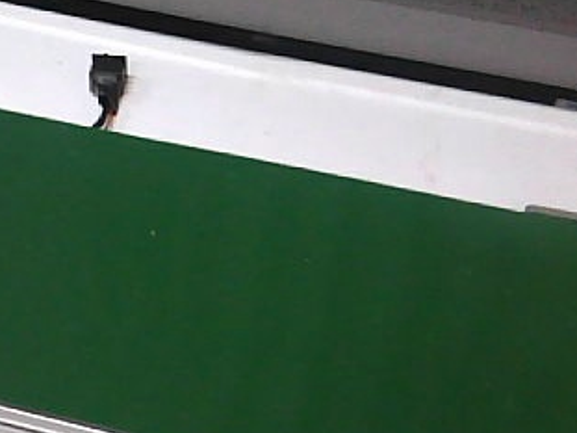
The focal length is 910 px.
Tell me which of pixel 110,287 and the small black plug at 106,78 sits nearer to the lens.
Out of pixel 110,287 and the small black plug at 106,78, closest to the camera is pixel 110,287.
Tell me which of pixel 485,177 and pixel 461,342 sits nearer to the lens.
Out of pixel 485,177 and pixel 461,342, closest to the camera is pixel 461,342.
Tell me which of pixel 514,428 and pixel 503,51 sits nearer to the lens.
Out of pixel 514,428 and pixel 503,51, closest to the camera is pixel 514,428.
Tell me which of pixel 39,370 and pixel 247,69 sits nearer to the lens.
Out of pixel 39,370 and pixel 247,69, closest to the camera is pixel 39,370.
